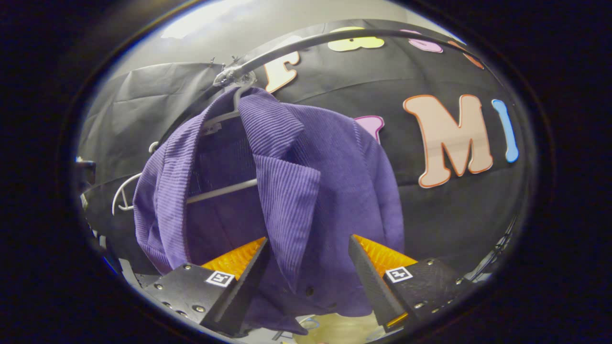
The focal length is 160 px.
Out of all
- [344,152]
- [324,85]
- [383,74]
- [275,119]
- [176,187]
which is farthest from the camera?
[324,85]

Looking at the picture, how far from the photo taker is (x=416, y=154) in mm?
360

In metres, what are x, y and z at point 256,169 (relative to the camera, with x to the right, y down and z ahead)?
(-0.049, -0.007, 0.143)

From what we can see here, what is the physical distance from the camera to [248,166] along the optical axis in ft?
0.511

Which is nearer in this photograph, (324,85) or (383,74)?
(383,74)

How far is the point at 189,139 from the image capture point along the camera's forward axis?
0.340 feet

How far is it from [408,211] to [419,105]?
372mm

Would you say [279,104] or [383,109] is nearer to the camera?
[279,104]

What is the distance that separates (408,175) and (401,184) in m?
0.039

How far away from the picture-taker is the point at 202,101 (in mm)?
180

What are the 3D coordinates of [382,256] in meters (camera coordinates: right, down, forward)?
(0.058, 0.071, 0.092)

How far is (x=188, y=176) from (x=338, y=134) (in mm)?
175

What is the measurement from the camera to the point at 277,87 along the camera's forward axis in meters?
0.496

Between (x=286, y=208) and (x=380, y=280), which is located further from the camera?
(x=286, y=208)

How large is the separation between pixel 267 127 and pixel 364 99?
1.305 feet

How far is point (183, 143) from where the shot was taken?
10.5cm

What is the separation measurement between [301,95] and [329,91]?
10.3 cm

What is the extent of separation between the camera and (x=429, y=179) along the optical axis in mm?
352

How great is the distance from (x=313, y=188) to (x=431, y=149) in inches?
16.31

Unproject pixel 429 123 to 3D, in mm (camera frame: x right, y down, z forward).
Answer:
(349, -168, 308)

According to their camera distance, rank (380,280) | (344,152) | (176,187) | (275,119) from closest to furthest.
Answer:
(380,280), (176,187), (275,119), (344,152)

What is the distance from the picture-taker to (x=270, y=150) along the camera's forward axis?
135 millimetres

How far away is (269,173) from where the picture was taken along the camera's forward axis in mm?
136
